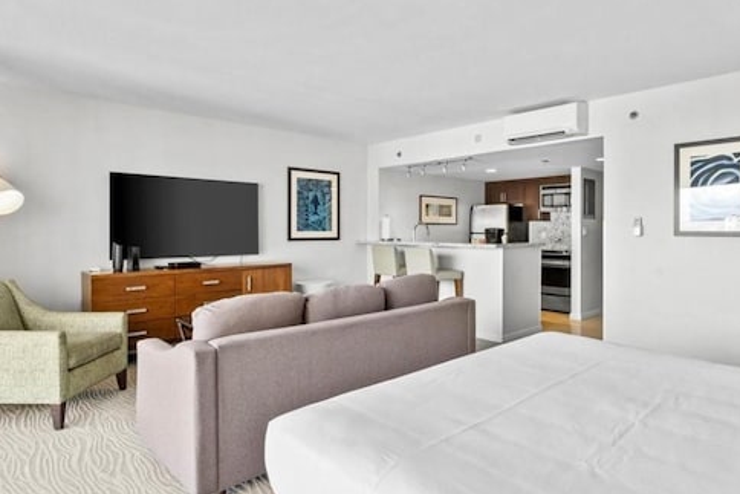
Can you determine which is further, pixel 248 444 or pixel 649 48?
pixel 649 48

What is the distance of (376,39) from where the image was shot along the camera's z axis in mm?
3134

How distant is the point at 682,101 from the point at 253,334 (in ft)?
12.3

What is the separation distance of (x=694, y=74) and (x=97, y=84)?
475 centimetres

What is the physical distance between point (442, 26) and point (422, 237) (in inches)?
206

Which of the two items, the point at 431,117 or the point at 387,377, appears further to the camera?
the point at 431,117

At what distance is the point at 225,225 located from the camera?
18.1 feet

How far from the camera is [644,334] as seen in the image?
13.3 ft

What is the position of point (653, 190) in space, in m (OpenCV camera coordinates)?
(2.41, -0.48, 3.99)

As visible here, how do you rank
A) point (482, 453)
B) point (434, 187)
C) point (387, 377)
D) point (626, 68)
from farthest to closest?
1. point (434, 187)
2. point (626, 68)
3. point (387, 377)
4. point (482, 453)

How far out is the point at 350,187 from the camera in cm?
673

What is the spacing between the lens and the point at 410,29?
117 inches

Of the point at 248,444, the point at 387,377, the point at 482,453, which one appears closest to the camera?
the point at 482,453

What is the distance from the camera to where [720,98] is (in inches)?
141

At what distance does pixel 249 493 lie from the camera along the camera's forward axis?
88.1 inches

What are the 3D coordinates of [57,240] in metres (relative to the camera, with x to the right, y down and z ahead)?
(-2.74, -0.05, 4.64)

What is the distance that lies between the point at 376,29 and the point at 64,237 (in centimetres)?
344

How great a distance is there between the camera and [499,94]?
423cm

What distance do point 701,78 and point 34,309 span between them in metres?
5.32

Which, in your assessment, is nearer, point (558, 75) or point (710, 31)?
point (710, 31)

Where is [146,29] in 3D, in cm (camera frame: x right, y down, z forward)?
(-131, -129, 311)

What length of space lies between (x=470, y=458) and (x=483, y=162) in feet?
18.2

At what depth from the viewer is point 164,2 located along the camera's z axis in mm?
2731
